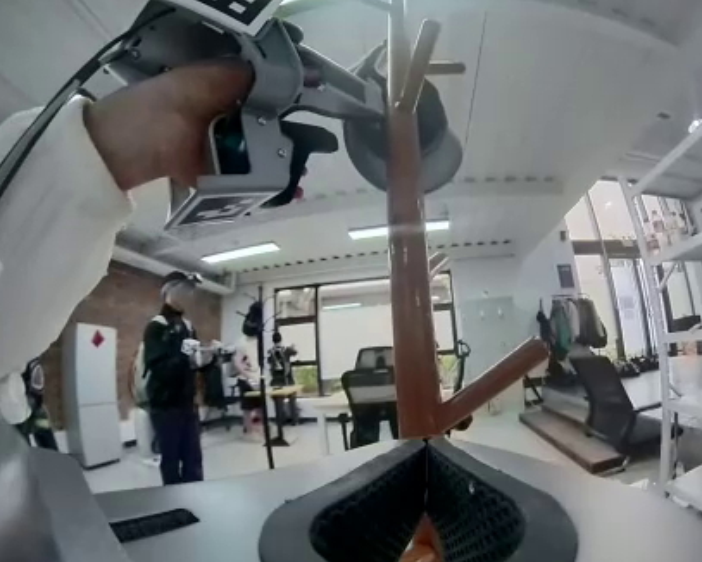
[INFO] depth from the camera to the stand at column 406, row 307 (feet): 0.6
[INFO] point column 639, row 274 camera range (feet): 9.8
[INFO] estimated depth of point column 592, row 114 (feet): 4.4
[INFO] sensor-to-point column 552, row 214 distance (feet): 8.4
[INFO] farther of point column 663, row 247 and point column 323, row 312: point column 323, row 312
